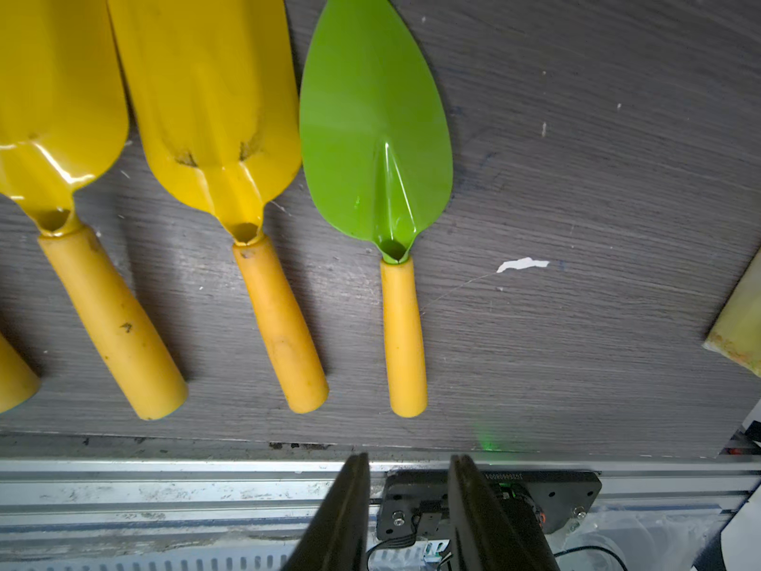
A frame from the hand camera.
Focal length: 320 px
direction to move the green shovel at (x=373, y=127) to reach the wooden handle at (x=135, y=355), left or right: left
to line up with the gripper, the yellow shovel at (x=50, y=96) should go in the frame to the right.
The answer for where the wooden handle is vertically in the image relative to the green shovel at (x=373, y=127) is down.
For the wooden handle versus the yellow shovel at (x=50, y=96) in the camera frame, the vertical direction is down.
